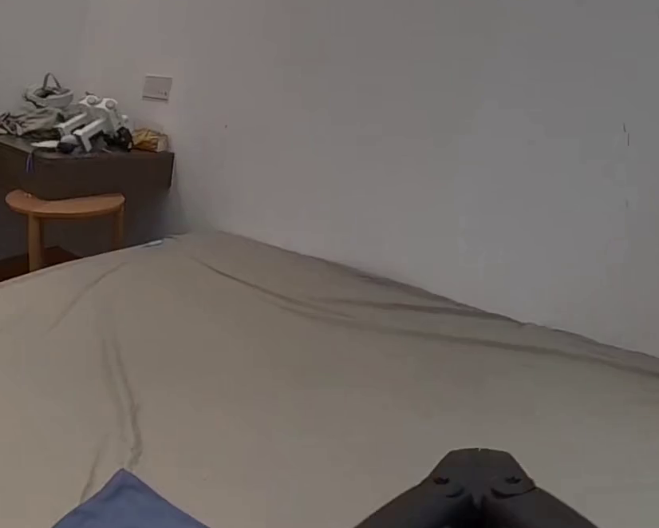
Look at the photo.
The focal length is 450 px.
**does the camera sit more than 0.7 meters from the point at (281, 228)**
yes

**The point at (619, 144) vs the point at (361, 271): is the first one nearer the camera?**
yes

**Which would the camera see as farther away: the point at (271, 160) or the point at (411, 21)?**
the point at (271, 160)

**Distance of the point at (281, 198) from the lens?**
1.63 meters

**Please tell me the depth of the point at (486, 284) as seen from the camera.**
1.35 meters

